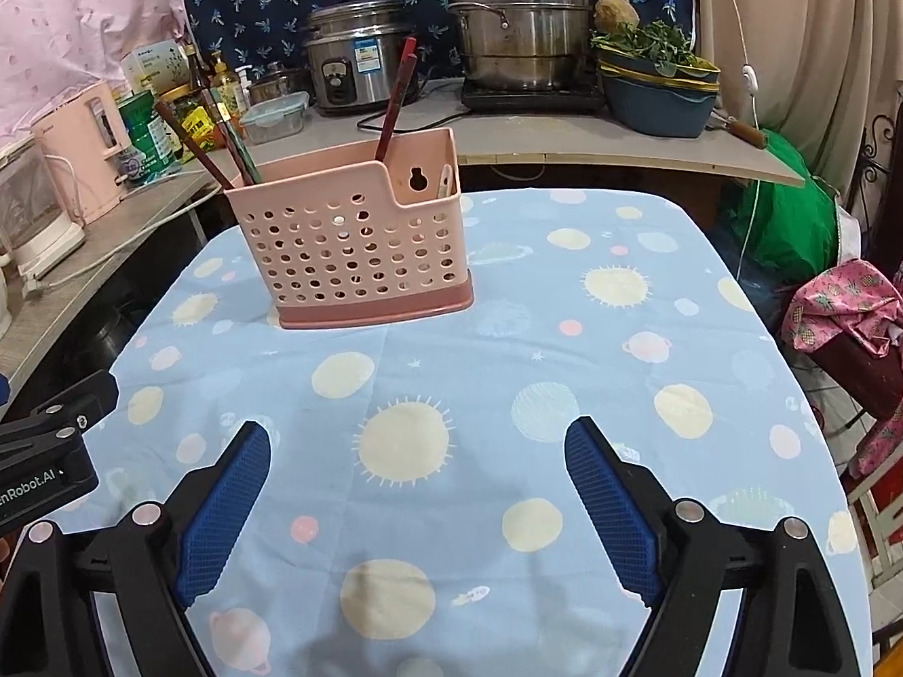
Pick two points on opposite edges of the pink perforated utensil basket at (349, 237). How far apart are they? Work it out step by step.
Physical size ≈ 16.0 cm
Edges: (336, 145), (363, 325)
Size in the image = √((363 - 336)² + (325 - 145)²) = 182 px
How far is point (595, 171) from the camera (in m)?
0.58
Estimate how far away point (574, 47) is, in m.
0.64
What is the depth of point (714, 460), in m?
0.21
